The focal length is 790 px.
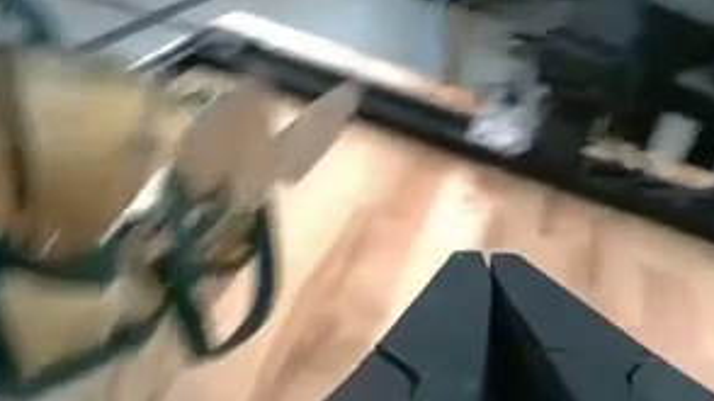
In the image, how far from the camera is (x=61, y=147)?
1.328ft

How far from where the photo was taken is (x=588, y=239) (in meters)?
0.67

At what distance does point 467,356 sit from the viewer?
74mm

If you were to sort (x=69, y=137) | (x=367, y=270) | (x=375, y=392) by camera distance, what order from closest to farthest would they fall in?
1. (x=375, y=392)
2. (x=69, y=137)
3. (x=367, y=270)

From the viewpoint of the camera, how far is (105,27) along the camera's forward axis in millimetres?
2978

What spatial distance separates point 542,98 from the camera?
0.71 meters

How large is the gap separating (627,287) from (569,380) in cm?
59.0

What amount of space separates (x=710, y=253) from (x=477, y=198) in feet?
0.73

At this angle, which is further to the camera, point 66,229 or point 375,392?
point 66,229

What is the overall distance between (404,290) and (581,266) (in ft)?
0.56

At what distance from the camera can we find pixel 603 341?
7.7 cm

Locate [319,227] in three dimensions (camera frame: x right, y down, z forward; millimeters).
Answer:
(-27, 19, 601)

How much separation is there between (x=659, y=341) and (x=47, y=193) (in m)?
0.42

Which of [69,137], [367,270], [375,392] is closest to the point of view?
[375,392]

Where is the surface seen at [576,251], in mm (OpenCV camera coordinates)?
(186, 43, 653)

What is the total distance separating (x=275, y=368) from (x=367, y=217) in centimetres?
18.7

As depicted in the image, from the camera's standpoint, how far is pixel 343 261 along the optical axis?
1.874ft

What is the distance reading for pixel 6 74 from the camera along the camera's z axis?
0.39m

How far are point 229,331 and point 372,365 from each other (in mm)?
423

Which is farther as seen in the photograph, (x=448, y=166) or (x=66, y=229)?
(x=448, y=166)

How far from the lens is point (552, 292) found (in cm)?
9.0

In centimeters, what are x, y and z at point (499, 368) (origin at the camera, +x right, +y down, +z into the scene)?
(1.6, 1.9, 9.0)
